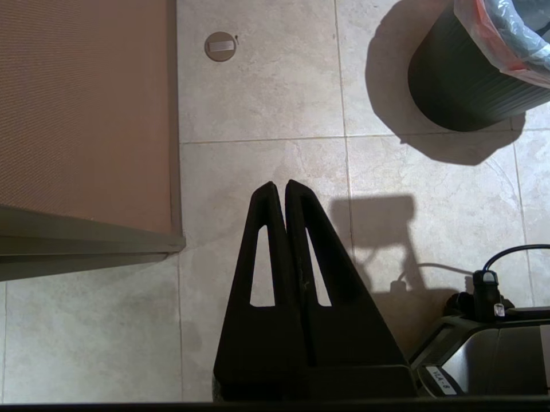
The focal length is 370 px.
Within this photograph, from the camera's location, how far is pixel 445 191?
68.9 centimetres

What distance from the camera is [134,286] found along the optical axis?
2.064 feet

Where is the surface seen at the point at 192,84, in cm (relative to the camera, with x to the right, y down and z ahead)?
(-15.5, -22.3, 67.9)

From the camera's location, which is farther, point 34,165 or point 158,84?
point 158,84

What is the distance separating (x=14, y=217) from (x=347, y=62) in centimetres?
64.0

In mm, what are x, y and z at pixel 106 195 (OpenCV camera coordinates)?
(-160, -10, 341)

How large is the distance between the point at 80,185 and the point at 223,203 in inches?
14.53

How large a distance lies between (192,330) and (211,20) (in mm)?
567

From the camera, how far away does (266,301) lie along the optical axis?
66.6 cm

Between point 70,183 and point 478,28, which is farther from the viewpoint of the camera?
point 478,28

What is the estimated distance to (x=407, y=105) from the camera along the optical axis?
0.706 meters

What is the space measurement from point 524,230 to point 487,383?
0.388 meters

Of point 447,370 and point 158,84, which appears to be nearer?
point 447,370

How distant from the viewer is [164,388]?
24.17 inches

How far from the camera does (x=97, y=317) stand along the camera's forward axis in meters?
0.619

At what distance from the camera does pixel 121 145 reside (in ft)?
1.262

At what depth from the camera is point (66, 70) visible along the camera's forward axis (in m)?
0.287
